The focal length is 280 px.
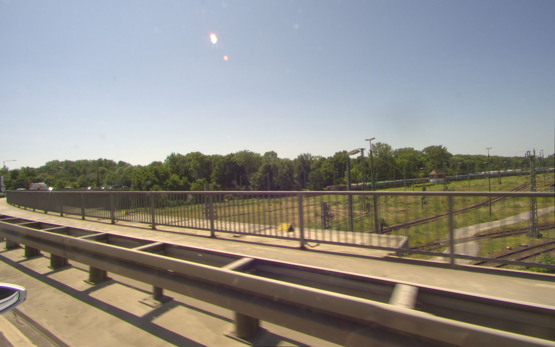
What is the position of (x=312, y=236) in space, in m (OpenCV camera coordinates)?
(5.39, 8.53, 43.75)

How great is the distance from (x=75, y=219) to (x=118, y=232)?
4.47 metres

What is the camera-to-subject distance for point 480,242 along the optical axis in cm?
3703

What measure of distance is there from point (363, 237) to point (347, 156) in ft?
106

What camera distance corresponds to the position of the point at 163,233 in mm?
7291

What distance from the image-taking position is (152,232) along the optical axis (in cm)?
761

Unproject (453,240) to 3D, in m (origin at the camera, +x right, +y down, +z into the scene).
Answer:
(24.00, 8.15, 38.90)

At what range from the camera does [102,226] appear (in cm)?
894

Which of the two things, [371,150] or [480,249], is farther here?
[480,249]

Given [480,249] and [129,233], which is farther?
[480,249]

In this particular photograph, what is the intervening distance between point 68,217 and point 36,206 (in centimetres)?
485

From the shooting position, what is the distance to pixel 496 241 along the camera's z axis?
121 ft

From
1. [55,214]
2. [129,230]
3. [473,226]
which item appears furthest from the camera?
[473,226]

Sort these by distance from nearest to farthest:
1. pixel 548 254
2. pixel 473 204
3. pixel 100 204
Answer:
pixel 100 204 → pixel 548 254 → pixel 473 204

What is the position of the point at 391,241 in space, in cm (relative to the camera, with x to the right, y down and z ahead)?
(1561, 824, 3897)

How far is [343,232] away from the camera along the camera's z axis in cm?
4671

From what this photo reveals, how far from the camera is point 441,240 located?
3911 centimetres

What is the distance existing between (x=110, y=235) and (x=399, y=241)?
39008mm

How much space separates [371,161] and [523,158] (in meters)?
25.9

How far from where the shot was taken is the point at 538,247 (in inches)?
1312

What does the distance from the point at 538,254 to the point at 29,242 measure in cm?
4297

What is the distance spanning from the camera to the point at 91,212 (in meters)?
10.2
